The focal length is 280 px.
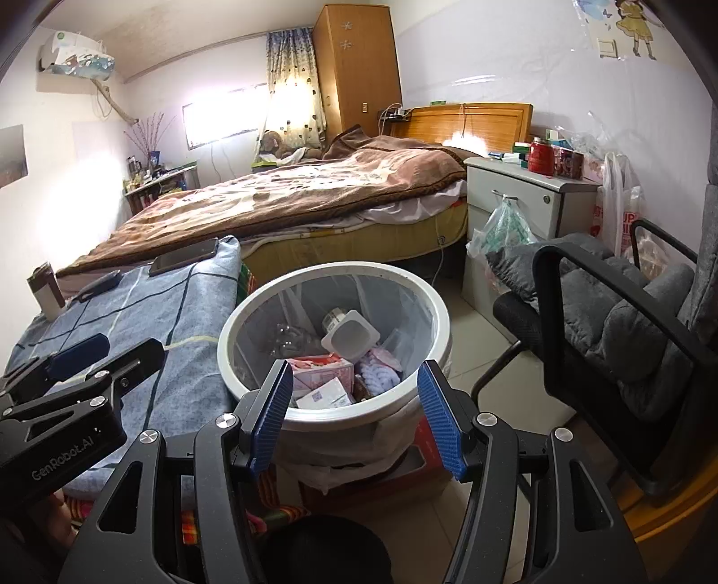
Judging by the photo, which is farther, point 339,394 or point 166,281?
point 166,281

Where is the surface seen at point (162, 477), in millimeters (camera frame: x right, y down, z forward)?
(-53, 50, 51)

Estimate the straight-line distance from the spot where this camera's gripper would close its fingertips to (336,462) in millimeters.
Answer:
149

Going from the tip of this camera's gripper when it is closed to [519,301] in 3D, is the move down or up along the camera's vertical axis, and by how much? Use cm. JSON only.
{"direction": "up", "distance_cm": 3.1}

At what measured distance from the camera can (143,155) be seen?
6.633 feet

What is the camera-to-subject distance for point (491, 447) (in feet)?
0.20

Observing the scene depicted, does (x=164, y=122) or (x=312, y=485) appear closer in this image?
(x=312, y=485)

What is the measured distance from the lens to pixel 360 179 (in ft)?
4.12

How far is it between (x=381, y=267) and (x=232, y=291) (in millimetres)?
223

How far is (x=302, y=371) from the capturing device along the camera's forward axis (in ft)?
0.89

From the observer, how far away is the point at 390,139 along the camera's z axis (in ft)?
5.54

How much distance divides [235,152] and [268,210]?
221.5cm

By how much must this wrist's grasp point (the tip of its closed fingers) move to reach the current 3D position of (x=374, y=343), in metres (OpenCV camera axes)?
(0.030, 0.023, 0.238)

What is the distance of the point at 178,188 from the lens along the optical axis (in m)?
2.15

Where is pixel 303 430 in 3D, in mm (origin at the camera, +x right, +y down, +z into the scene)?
(-36, 97, 187)

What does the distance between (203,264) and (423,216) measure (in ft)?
2.34

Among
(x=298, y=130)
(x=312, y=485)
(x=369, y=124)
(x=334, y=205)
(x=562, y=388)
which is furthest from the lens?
(x=298, y=130)

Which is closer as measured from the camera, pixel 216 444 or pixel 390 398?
pixel 216 444

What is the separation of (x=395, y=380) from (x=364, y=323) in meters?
0.09

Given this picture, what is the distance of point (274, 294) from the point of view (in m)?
0.35

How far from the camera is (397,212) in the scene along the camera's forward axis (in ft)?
2.87

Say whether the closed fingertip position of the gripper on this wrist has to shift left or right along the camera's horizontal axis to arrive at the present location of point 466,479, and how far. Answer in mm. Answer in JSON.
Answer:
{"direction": "right", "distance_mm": 32}

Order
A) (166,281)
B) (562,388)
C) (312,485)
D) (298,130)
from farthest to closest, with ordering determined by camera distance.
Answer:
(298,130), (166,281), (562,388), (312,485)

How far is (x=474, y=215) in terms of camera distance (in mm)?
861

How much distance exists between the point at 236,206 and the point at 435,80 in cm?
155.7

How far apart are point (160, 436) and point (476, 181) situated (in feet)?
3.15

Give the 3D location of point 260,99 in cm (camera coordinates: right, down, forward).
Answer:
(-94.7, -204.9, 220.8)
